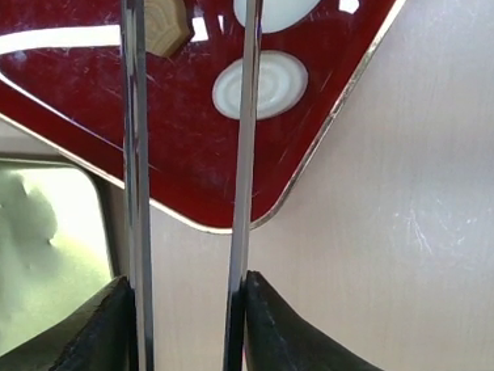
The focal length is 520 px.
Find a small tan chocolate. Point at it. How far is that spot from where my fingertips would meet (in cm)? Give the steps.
Where the fingertips would meet: pixel (188, 287), depth ≈ 14.9 cm
Small tan chocolate: pixel (168, 26), depth ≈ 20.1 cm
Ahead = object depth - fingertip depth = 20.1 - 14.9 = 5.2 cm
Right of the fingertips ≈ -1.0 cm
Down from the fingertips ≈ -9.4 cm
Straight-line distance = √(ahead² + right² + down²) = √(5.2² + (-1.0)² + (-9.4)²) = 10.8 cm
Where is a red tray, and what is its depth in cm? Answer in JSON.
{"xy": [28, 3], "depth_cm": 22.1}
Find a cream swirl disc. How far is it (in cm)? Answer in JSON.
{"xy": [285, 78], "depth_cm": 20.0}
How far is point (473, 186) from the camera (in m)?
0.21
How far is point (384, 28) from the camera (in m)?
0.19
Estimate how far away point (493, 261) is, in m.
0.22
